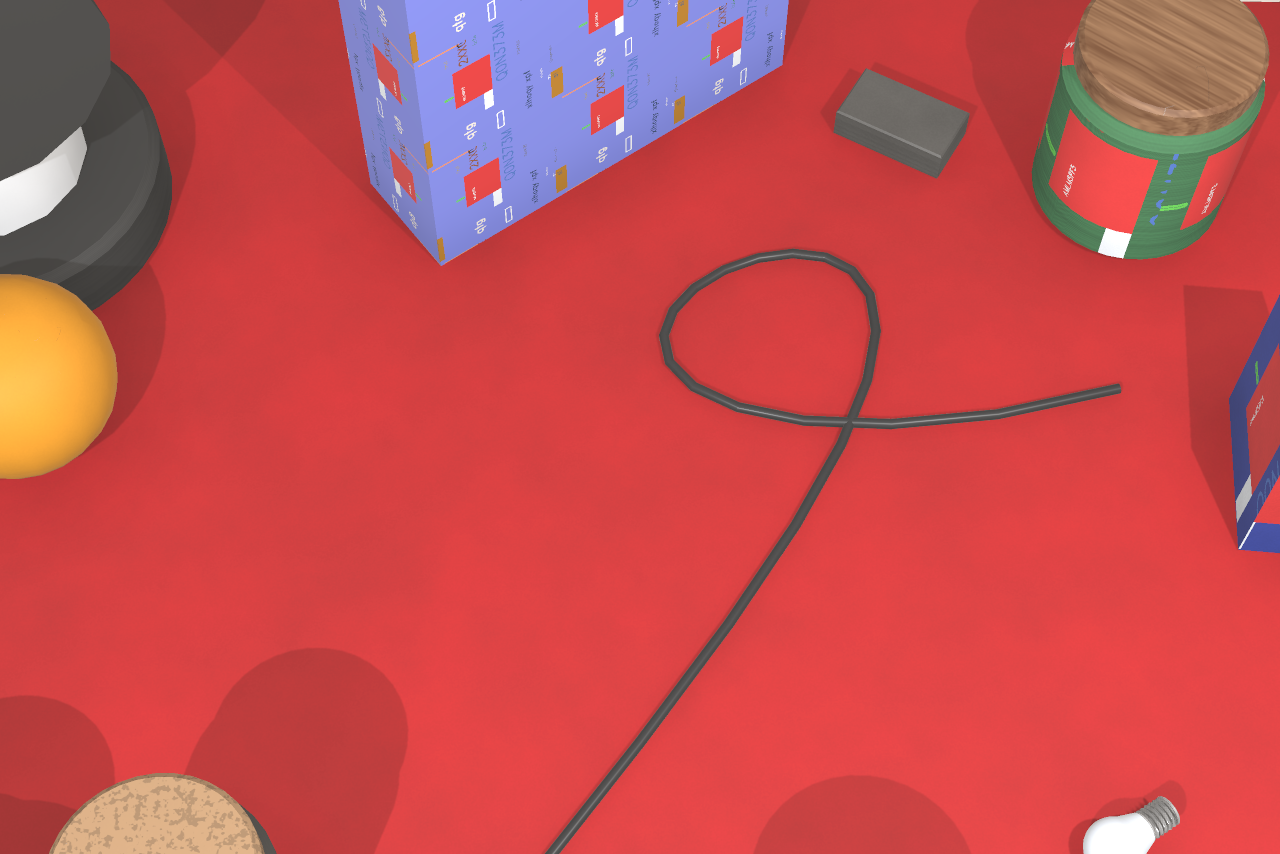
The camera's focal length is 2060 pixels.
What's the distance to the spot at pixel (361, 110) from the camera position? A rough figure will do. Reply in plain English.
Along the camera's viewing axis, the spot at pixel (361, 110) is 835mm out.
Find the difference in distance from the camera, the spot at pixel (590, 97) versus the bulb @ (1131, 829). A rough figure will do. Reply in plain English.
The additional distance from the camera to the spot at pixel (590, 97), beyond the bulb @ (1131, 829), is 121mm.
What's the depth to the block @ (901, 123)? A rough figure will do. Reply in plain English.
Looking through the camera, the block @ (901, 123) is about 880mm away.
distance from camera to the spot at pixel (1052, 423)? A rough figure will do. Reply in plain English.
The camera sees the spot at pixel (1052, 423) at a depth of 823mm.
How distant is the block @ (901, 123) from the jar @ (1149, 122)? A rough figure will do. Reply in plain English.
A string stretched from the jar @ (1149, 122) to the block @ (901, 123) would measure 125mm.
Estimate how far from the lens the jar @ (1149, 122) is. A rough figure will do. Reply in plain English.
Along the camera's viewing axis, the jar @ (1149, 122) is 788mm out.
